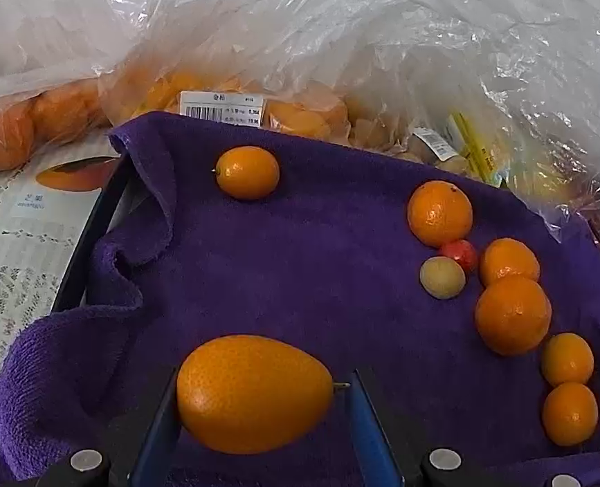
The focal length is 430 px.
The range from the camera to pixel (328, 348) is 19 cm.
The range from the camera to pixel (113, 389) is 14 cm.
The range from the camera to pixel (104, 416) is 13 cm.
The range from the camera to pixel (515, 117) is 23 cm.
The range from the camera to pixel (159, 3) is 15 cm.
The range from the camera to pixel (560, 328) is 24 cm.
